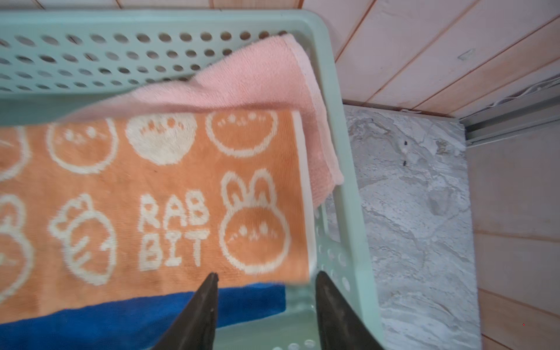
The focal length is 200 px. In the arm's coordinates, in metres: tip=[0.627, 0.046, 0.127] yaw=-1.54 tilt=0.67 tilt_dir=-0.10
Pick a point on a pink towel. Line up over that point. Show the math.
Pink towel: pixel (257, 79)
Going straight down, the gripper lands at: (258, 261)
Offset right in the image ≈ -0.002 m
Offset up in the image ≈ 0.117 m
Image right, in the arm's axes = (cos(yaw), sin(yaw)) = (cos(-1.54), sin(-1.54)) = (0.031, -1.000)
Image up, in the arm's axes = (-sin(yaw), cos(yaw)) = (1.000, 0.031)
Move = offset right × image right + offset up × image up = -0.002 × (0.031, -1.000) + 0.117 × (1.000, 0.031) = (0.117, 0.006) m
New position = tip + move = (0.627, 0.046) + (0.117, 0.006) = (0.744, 0.052) m
Length of the move = √(0.117² + 0.006²) = 0.117 m
Lined up before the move (within 0.02 m)? 0.117 ≥ 0.02, so no
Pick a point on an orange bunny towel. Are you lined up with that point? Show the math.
Orange bunny towel: pixel (169, 194)
Going straight down, the gripper lands at: (258, 261)
Offset right in the image ≈ -0.063 m
Offset up in the image ≈ 0.043 m
Image right, in the arm's axes = (cos(yaw), sin(yaw)) = (cos(-1.54), sin(-1.54)) = (0.031, -1.000)
Image up, in the arm's axes = (-sin(yaw), cos(yaw)) = (1.000, 0.031)
Move = offset right × image right + offset up × image up = -0.063 × (0.031, -1.000) + 0.043 × (1.000, 0.031) = (0.041, 0.064) m
New position = tip + move = (0.627, 0.046) + (0.041, 0.064) = (0.668, 0.110) m
Length of the move = √(0.041² + 0.064²) = 0.076 m
Lined up (within 0.02 m)? 0.076 ≥ 0.02, so no
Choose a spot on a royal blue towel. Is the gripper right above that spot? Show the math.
Royal blue towel: pixel (121, 315)
Going straight down, the gripper lands at: (258, 261)
Offset right in the image ≈ -0.100 m
Offset up in the image ≈ -0.039 m
Image right, in the arm's axes = (cos(yaw), sin(yaw)) = (cos(-1.54), sin(-1.54)) = (0.031, -1.000)
Image up, in the arm's axes = (-sin(yaw), cos(yaw)) = (1.000, 0.031)
Move = offset right × image right + offset up × image up = -0.100 × (0.031, -1.000) + (-0.039) × (1.000, 0.031) = (-0.042, 0.099) m
New position = tip + move = (0.627, 0.046) + (-0.042, 0.099) = (0.585, 0.145) m
Length of the move = √((-0.042)² + 0.099²) = 0.108 m
Lined up (within 0.02 m)? 0.108 ≥ 0.02, so no
